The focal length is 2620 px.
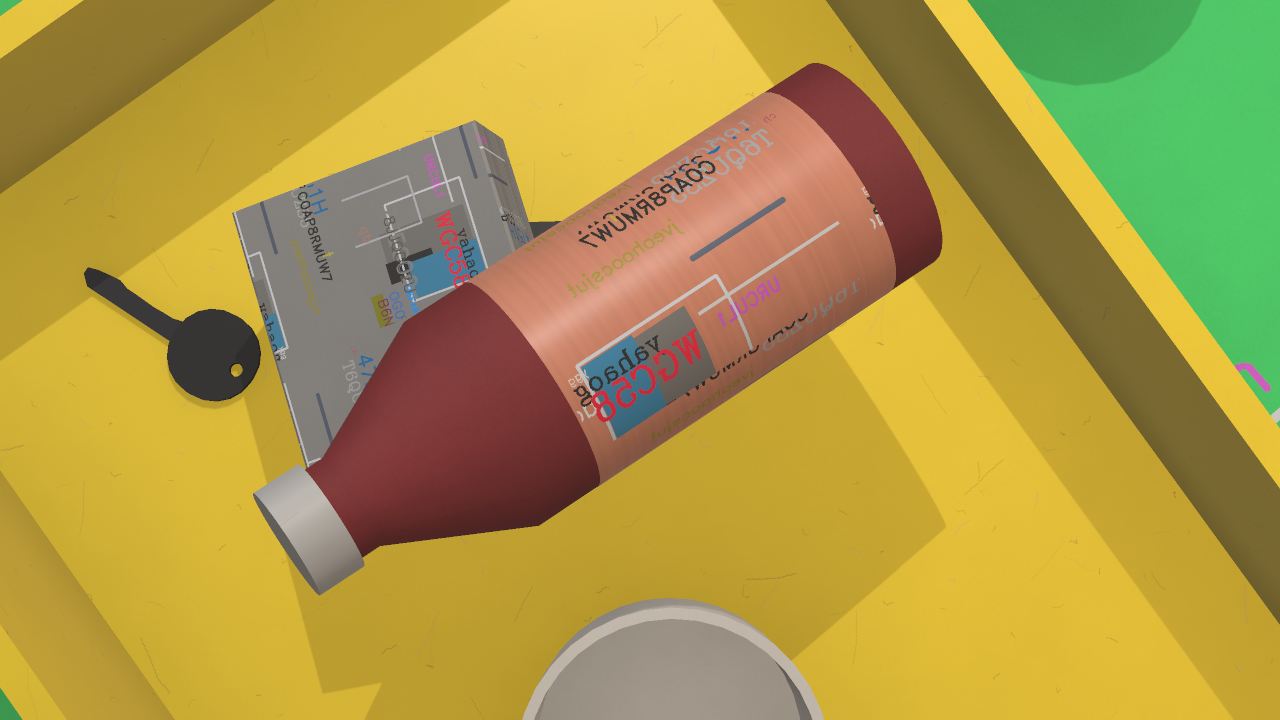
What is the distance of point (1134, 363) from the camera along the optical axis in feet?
2.37

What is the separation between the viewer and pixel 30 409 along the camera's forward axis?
778mm

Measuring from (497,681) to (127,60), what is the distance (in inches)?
8.26

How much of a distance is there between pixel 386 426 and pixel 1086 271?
19.8 cm

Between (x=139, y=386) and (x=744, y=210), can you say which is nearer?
(x=744, y=210)

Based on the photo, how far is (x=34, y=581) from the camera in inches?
28.47

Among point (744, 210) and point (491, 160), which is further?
point (491, 160)

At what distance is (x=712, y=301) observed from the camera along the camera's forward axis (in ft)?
2.10

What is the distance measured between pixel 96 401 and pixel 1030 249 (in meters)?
0.28

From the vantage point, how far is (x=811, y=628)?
2.540 feet

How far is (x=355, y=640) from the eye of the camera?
77.4cm

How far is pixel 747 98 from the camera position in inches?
30.85

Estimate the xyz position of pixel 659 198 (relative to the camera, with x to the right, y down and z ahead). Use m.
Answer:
(0.005, -0.040, 0.647)

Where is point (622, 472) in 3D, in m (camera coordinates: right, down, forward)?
(-0.005, 0.033, 0.777)

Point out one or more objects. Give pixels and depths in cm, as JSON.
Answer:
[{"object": "bottle", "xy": [617, 328], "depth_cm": 63.2}]

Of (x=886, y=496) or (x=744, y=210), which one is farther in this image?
(x=886, y=496)

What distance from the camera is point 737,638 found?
0.77m

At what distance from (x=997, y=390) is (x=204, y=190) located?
0.24 meters
